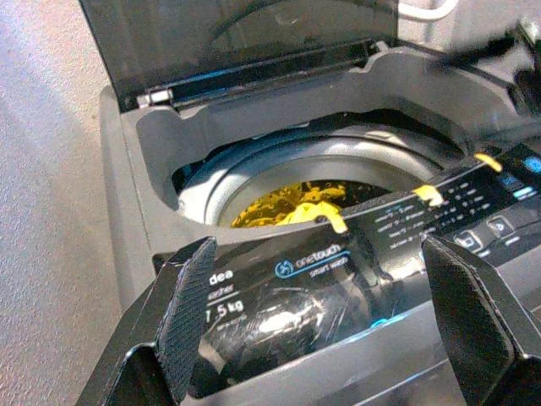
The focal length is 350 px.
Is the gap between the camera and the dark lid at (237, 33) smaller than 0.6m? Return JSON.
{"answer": true}
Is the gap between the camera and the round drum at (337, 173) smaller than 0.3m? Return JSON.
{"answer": false}
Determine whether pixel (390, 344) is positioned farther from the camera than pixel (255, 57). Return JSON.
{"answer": false}
